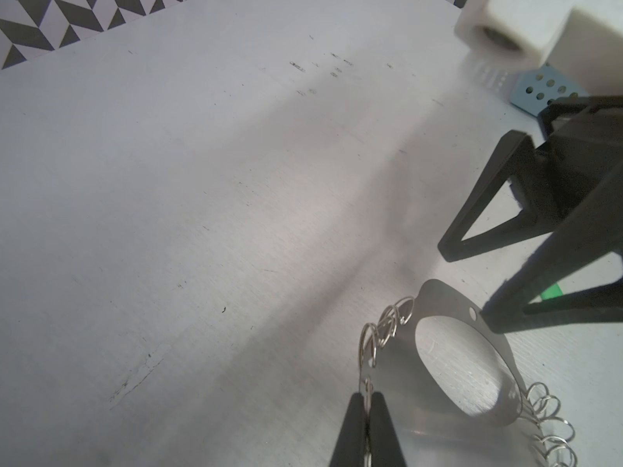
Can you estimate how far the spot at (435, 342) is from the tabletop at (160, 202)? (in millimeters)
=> Around 236 mm.
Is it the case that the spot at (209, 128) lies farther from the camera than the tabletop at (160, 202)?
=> yes
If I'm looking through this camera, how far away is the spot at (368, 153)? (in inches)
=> Looks like 10.4 in.
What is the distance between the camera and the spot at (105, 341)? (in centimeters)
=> About 18.4 cm.
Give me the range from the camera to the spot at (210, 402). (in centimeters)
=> It's 16.6 cm away.
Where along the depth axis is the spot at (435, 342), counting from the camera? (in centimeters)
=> The depth is 17.9 cm.
